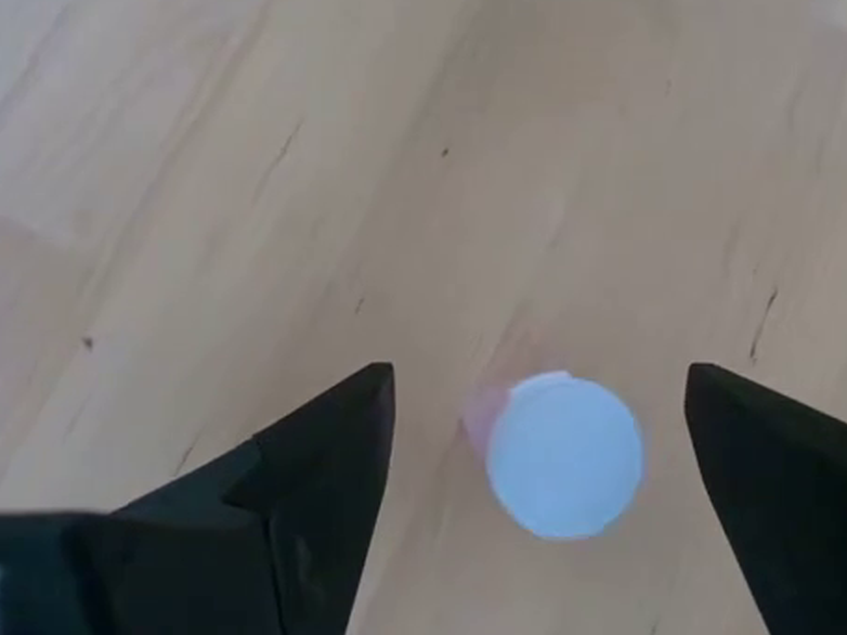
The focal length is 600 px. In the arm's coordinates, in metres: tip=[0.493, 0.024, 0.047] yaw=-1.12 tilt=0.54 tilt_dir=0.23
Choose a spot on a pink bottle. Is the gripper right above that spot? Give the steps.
Pink bottle: pixel (563, 450)
Spot straight below the gripper: (545, 402)
Offset right in the picture ~ 0.001 m
Offset up in the picture ~ -0.008 m
Picture right, in the arm's axes = (cos(yaw), sin(yaw)) = (cos(-1.12), sin(-1.12)) = (0.436, -0.900)
Picture up, in the arm's axes = (-sin(yaw), cos(yaw)) = (0.900, 0.436)
Move = offset right * picture right + offset up * picture up = 0.001 * (0.436, -0.900) + (-0.008) * (0.900, 0.436) = (-0.007, -0.004) m
New position = tip + move = (0.493, 0.024) + (-0.007, -0.004) = (0.486, 0.020) m
Length of the move = sqrt((-0.007)**2 + (-0.004)**2) = 0.008 m
Lined up (within 0.02 m)? 0.008 < 0.02, so yes
